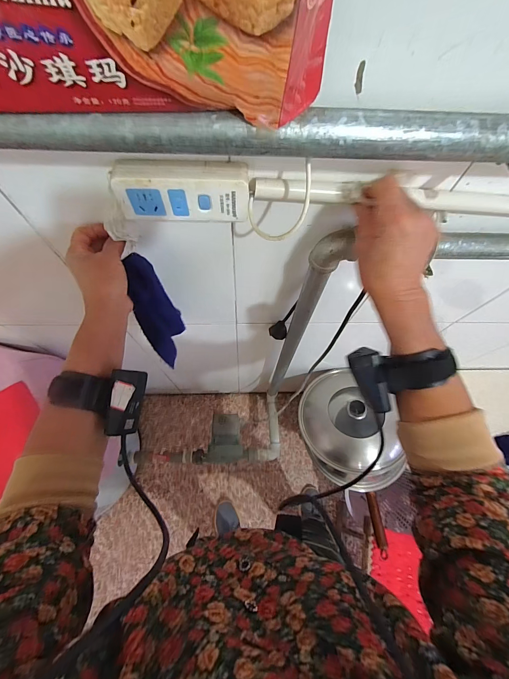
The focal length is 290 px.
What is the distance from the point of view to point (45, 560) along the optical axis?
0.216m

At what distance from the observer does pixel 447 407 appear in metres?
0.287

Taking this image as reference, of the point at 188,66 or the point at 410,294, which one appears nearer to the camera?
the point at 188,66

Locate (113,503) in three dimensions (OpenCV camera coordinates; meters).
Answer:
(-0.536, 0.622, 1.110)

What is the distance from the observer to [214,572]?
0.260 m

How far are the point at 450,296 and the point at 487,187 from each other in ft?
3.277

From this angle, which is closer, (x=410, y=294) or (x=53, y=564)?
(x=53, y=564)

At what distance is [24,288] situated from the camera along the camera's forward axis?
73.4 centimetres

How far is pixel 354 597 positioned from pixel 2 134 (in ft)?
1.412

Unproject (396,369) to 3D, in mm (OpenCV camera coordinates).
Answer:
(147, 31, 301)

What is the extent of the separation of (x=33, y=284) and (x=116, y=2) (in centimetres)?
79.2

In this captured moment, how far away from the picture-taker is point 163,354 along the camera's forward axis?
0.511 m

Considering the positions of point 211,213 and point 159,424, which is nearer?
point 211,213

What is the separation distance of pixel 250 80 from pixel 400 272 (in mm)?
198

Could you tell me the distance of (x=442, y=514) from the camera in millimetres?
252

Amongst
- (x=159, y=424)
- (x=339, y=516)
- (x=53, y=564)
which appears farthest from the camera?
(x=159, y=424)

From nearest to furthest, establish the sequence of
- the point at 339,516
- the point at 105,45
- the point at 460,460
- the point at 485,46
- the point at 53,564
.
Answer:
1. the point at 105,45
2. the point at 53,564
3. the point at 460,460
4. the point at 485,46
5. the point at 339,516

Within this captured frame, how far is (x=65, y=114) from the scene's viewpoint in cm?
20.5

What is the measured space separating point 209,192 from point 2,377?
0.663m

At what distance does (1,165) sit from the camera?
11.87 inches

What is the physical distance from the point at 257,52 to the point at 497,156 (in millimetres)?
207

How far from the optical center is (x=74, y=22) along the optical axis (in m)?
0.152

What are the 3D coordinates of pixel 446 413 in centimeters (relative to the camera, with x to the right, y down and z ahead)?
(18.9, 7.3, 28.7)
